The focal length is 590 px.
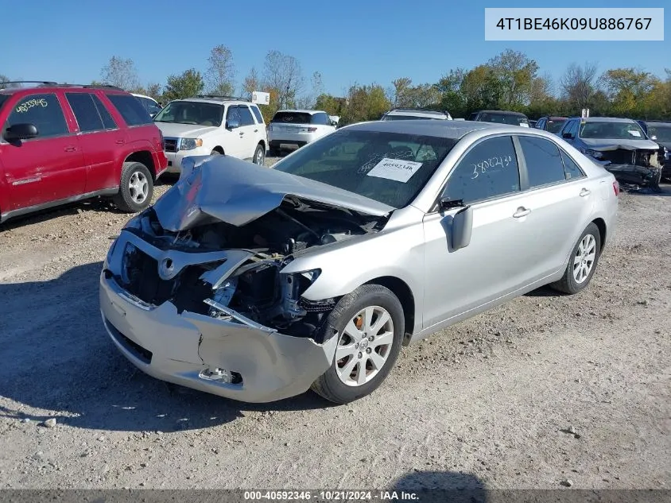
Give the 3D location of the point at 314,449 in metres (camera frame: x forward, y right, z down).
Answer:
(3.22, -0.12, 1.08)

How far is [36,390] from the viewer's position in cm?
366

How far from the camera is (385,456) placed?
3.19m

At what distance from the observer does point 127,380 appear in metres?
3.82

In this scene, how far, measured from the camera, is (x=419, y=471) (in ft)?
10.1

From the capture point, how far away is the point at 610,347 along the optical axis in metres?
4.76

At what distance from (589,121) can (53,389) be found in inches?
553

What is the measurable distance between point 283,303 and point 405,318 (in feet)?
3.36

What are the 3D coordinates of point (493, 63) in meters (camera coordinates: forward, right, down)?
(42.88, 11.49, -13.66)

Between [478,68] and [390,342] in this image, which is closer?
[390,342]

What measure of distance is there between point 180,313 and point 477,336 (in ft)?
8.51

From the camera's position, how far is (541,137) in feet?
17.6

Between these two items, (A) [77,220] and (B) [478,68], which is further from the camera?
(B) [478,68]

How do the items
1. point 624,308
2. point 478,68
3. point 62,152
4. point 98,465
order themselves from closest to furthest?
point 98,465
point 624,308
point 62,152
point 478,68

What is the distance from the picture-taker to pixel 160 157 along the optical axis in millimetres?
9068

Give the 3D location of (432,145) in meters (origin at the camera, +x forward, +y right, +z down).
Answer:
(4.50, 0.74, -0.81)

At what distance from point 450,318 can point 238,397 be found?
1707mm

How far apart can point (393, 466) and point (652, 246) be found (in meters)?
6.61

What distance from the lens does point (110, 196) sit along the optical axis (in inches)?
337

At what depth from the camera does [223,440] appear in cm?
326

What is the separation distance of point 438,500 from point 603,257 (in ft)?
18.4

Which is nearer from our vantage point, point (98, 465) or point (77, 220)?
point (98, 465)

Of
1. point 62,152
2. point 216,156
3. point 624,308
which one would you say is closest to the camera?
point 216,156
